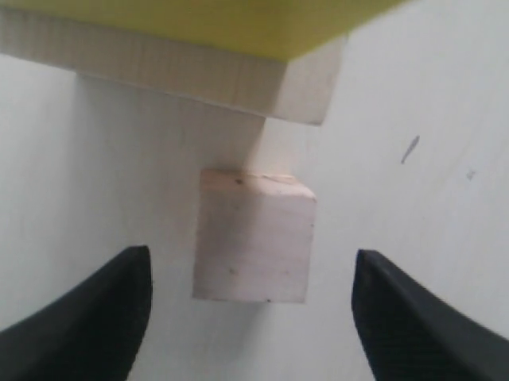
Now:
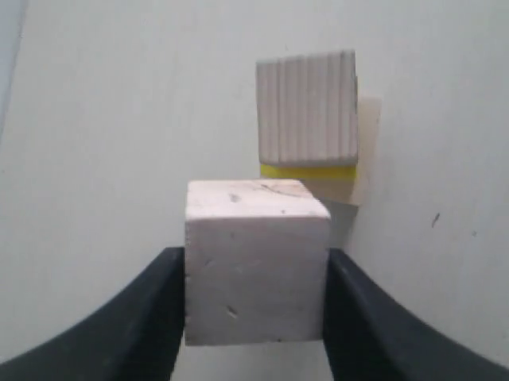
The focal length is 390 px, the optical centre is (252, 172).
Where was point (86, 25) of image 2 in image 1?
out of view
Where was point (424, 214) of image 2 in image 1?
[392, 140]
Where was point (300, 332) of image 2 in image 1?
moved
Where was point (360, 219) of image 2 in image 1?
[269, 149]
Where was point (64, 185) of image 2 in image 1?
out of view
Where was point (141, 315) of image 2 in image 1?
on the gripper
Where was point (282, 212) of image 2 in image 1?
moved
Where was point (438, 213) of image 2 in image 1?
[418, 139]
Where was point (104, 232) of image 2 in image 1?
out of view
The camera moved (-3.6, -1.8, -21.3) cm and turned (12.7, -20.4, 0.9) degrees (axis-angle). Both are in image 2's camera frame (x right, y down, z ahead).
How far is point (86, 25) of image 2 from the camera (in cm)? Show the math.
In image 1: out of view, so can't triangulate
Estimated depth ≈ 44.1 cm
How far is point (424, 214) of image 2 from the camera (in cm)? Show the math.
In image 1: (392, 140)
Lens distortion: small
With the camera's turn undone = (392, 140) rotated by (-12.7, 20.4, -0.9) degrees = (583, 227)
Disparity in x = 583 − 424 = 159 px
Pixels from centre = 583 − 252 = 331 px
Depth = (focal length × move right − pixels from centre × move ahead) / disparity = (390 × (-3.6) − 331 × (-21.3)) / 159 = (-1404 − (-7050.3)) / 159 = 5646.3 / 159 = 35.5 cm
